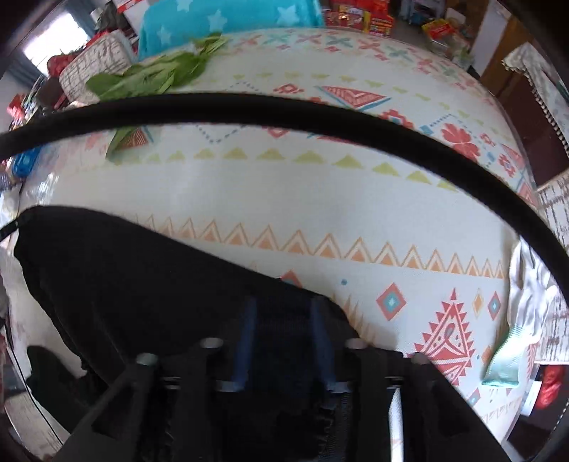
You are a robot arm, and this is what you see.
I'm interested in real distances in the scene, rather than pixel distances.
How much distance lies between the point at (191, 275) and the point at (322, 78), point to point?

About 22.8 cm, straight-line.

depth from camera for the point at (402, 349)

The point at (402, 349) sits about 12.0 cm away.

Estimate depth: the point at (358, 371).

6.3 cm, roughly.

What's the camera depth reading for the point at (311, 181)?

15.3 cm or so.

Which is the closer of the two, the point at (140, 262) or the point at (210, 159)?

The point at (140, 262) is the nearer one.

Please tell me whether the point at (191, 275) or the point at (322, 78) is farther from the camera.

The point at (322, 78) sits farther back.

